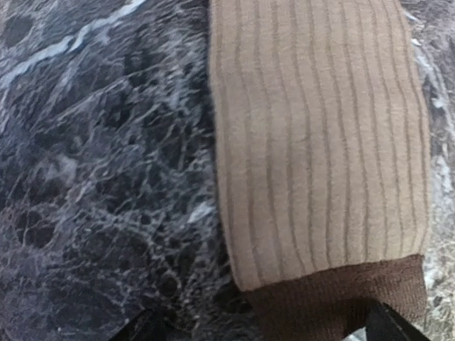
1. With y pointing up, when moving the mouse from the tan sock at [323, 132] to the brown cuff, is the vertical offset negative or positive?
negative
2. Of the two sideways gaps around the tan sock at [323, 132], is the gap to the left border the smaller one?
no
